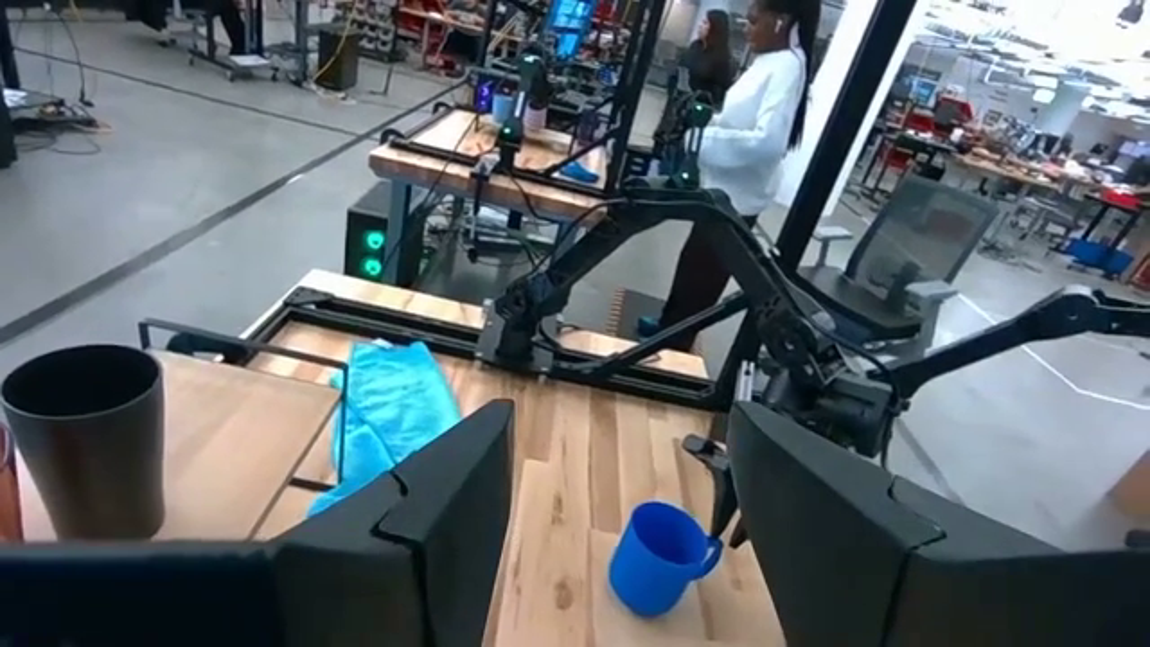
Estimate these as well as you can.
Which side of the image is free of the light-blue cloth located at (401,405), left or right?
Right.
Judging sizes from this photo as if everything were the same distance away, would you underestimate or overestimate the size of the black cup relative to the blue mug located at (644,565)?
Overestimate.
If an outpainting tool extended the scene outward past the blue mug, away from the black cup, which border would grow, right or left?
Right.
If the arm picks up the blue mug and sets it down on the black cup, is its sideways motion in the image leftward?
Yes.
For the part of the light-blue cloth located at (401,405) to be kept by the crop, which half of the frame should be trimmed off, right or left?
Right.
